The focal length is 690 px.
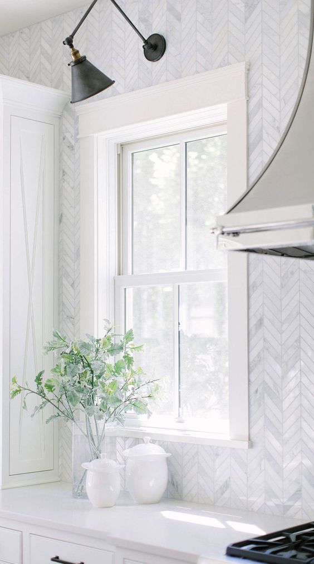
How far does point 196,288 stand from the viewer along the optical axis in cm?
288

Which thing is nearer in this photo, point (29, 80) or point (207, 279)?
point (207, 279)

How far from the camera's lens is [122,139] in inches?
124

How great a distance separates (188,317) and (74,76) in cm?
107

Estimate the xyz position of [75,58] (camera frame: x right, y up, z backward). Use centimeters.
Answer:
(-31, 85, -263)

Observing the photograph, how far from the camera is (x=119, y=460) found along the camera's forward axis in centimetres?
297

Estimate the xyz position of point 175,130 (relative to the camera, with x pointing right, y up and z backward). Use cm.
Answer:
(8, 65, -297)

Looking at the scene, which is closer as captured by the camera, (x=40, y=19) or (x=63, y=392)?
(x=63, y=392)

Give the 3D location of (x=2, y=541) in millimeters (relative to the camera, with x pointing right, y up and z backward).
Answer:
(-578, -973, -2596)

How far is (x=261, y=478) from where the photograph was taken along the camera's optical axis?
2.50 metres

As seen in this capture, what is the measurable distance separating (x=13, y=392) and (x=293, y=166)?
1.62 m

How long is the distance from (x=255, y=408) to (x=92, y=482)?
673mm

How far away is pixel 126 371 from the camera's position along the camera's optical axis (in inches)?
117

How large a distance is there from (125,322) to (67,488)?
0.77 m

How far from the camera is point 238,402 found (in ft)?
8.46

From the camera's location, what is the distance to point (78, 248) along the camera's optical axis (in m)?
3.20

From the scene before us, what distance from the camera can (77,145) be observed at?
3229 mm

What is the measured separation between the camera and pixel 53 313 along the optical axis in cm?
324

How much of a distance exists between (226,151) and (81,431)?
1278 millimetres

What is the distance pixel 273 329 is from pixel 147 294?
0.72 meters
